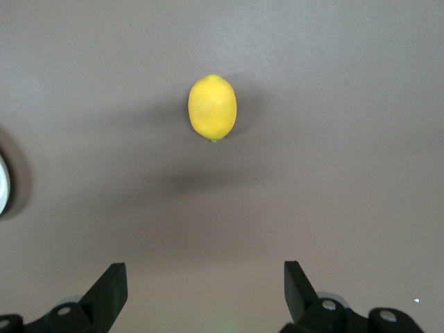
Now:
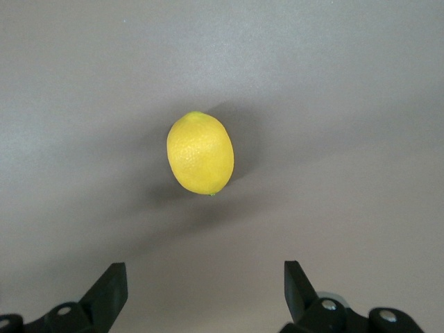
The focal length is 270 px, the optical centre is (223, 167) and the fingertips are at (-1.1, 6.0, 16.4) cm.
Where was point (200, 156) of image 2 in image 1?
[212, 106]
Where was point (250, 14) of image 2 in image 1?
[269, 9]
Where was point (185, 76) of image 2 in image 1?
[211, 47]
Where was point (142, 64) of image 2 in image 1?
[181, 31]
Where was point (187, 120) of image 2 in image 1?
[208, 79]
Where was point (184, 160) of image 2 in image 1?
[200, 108]
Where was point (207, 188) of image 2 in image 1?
[212, 132]
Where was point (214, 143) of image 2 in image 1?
[224, 99]
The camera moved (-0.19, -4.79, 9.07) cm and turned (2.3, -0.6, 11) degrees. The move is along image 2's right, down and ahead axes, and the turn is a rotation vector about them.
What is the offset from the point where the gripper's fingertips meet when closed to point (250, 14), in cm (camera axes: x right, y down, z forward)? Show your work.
In image 1: (269, 9)
Lens distortion: small
With the camera's turn undone = (269, 9) rotated by (-2.3, 0.6, -11) degrees = (241, 17)
Disparity in x = 241 − 250 = -9 px, too small to triangulate
Depth by eye ≈ 25.9 cm
Right of the camera ≈ 2.6 cm
Down from the camera ≈ -14.9 cm
Offset = (right, down, depth) − fingertips = (2.6, -14.9, 25.9) − (-1.1, 6.0, 16.4) = (3.7, -20.9, 9.5) cm
Between the fingers? no
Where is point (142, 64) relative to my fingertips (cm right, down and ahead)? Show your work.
In image 1: (181, 31)
Lens distortion: small
With the camera's turn undone = (181, 31) rotated by (-2.3, 0.6, -11) degrees = (161, 54)
Disparity in x = 161 − 142 = 19 px
Pixels from centre = 161 − 223 = -62 px
Depth = (focal length × move right − pixels from centre × move ahead) ÷ disparity = (270 × (-0.19) − (-62) × 9.07) ÷ 19 = (-51.3 − (-562.34)) ÷ 19 = 511.04 ÷ 19 = 26.9 cm
Right of the camera ≈ -8.2 cm
Down from the camera ≈ -10.4 cm
Offset = (right, down, depth) − fingertips = (-8.2, -10.4, 26.9) − (-1.1, 6.0, 16.4) = (-7.1, -16.4, 10.5) cm
Between the fingers? no
